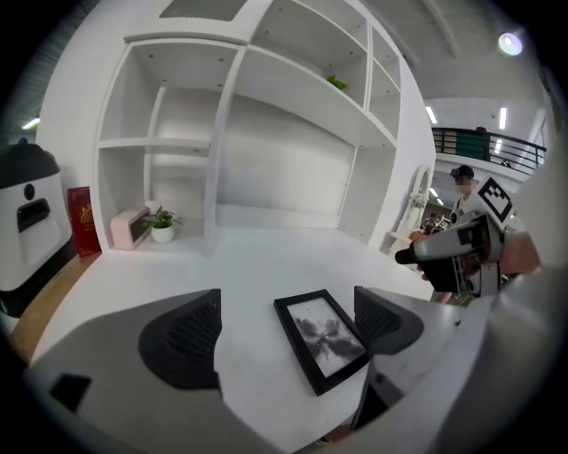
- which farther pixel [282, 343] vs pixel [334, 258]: pixel [334, 258]
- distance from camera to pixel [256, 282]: 252 millimetres
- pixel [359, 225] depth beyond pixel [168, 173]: 277 millimetres
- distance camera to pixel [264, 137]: 492 millimetres
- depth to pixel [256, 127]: 462 millimetres
